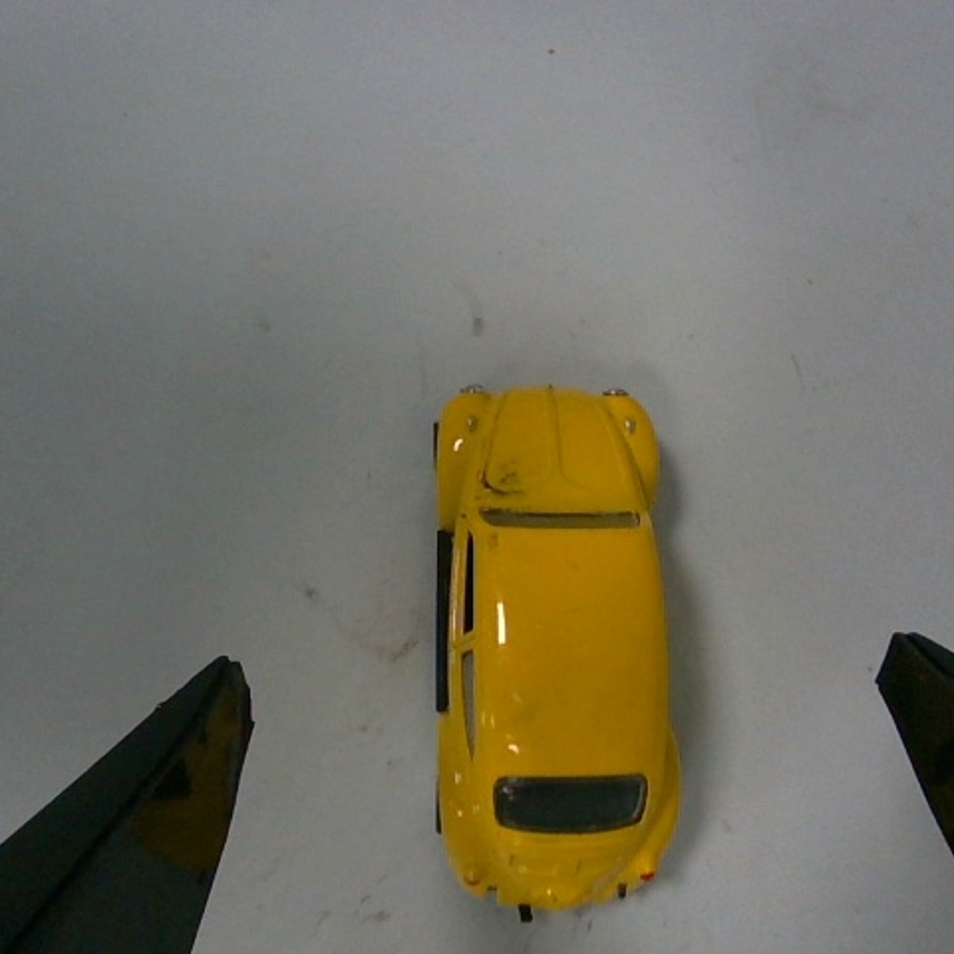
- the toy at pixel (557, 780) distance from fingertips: 41mm
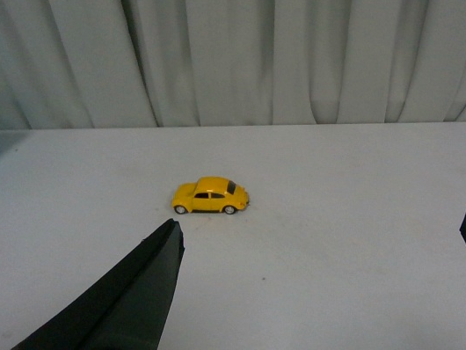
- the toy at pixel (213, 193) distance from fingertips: 370mm
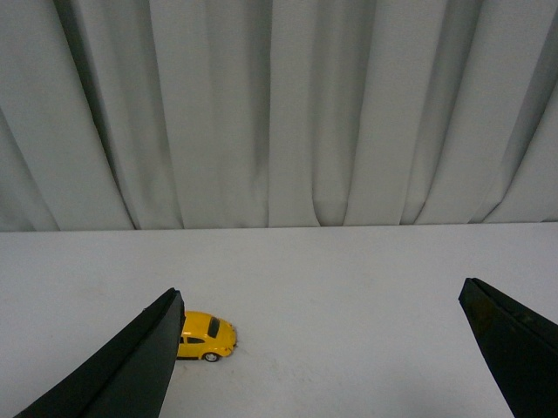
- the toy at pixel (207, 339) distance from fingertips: 301mm
